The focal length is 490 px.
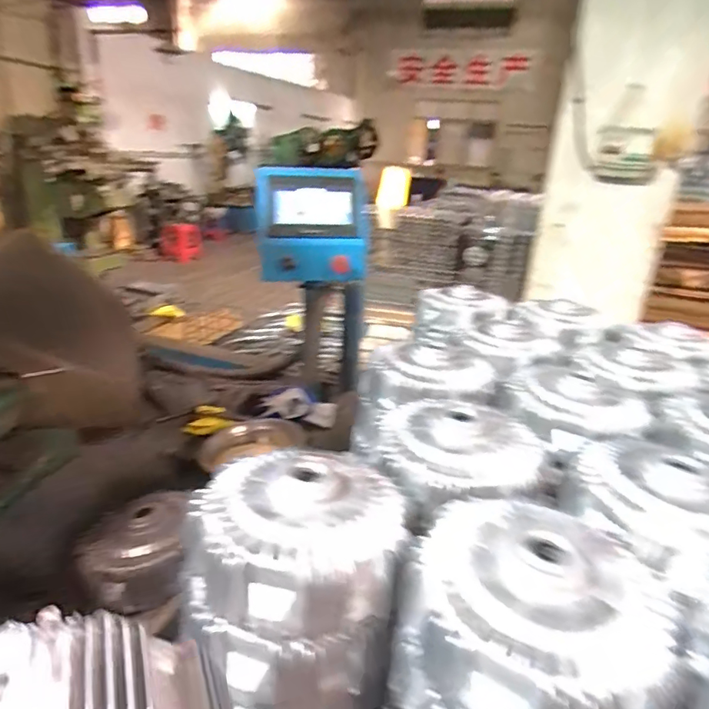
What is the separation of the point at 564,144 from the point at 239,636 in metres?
1.52

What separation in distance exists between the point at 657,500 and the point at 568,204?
4.054ft

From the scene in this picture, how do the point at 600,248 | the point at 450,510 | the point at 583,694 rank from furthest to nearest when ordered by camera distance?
the point at 600,248 > the point at 450,510 > the point at 583,694

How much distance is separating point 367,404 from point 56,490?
616mm

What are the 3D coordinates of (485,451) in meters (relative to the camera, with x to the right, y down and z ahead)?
(0.140, 0.103, 0.525)

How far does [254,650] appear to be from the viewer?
0.38 metres

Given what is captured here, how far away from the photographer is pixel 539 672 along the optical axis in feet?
1.00

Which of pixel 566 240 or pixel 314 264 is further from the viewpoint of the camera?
pixel 566 240

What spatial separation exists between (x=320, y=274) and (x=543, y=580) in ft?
2.64

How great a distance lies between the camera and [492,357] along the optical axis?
790 mm

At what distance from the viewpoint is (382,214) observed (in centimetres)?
111.1

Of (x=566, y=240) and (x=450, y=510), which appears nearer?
(x=450, y=510)

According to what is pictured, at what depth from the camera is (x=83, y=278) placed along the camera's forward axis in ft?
3.45

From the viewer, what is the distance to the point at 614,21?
4.382ft

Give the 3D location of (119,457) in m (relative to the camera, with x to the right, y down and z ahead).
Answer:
(-0.480, 0.211, 1.006)

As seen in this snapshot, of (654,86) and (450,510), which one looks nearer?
(450,510)

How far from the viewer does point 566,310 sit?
0.96 m

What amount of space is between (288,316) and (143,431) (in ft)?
3.51

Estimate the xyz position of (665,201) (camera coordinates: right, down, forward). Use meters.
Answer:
(0.887, -0.435, 1.405)

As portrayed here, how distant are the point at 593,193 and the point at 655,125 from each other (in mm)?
218

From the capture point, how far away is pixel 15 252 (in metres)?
0.95

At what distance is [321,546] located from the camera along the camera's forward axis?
38.3 centimetres

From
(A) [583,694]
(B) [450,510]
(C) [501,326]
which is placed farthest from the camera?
(C) [501,326]
